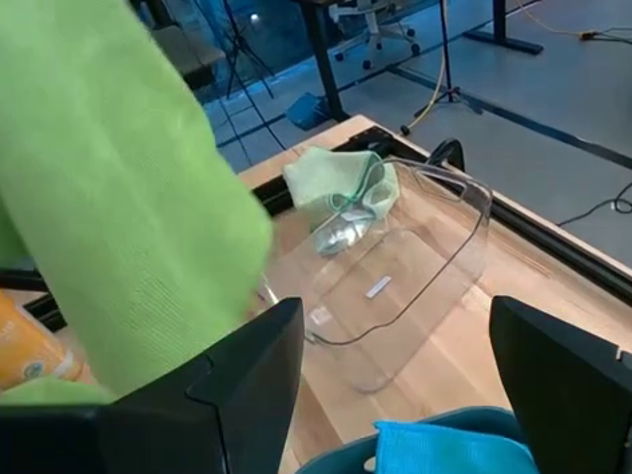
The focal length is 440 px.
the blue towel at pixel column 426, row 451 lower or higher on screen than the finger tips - Lower.
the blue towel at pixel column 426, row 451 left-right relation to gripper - Right.
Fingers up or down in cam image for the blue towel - Down.
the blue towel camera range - 27.9 cm.
